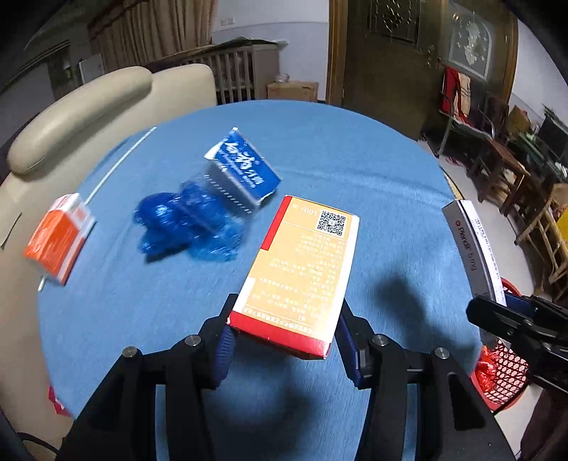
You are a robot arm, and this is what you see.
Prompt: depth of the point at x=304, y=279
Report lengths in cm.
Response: 10.2 cm

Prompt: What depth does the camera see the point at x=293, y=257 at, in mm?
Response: 108 mm

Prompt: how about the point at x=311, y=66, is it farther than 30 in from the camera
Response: yes

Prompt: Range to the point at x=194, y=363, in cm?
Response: 6.5 cm

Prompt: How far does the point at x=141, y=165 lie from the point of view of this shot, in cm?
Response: 38.4 cm

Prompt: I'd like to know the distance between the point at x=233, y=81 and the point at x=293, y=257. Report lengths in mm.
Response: 2215 mm

